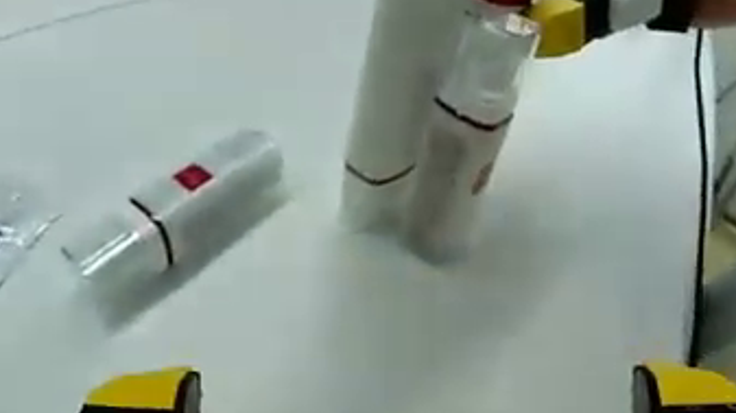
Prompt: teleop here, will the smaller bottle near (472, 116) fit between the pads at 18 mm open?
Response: No

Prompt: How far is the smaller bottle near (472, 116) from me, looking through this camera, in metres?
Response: 0.182 m

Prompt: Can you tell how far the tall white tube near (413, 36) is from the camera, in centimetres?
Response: 17.7 cm

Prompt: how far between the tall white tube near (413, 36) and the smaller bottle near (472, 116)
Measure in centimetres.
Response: 3.9 cm

